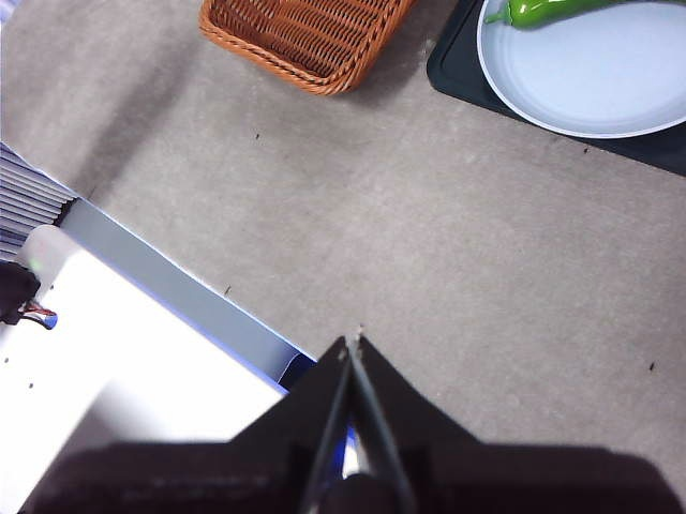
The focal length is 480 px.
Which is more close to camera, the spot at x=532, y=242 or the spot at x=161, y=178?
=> the spot at x=532, y=242
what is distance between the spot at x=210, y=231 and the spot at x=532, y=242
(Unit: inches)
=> about 11.8 in
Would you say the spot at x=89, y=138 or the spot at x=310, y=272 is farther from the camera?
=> the spot at x=89, y=138
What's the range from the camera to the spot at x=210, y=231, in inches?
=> about 19.0 in
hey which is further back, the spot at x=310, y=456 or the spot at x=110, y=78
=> the spot at x=110, y=78
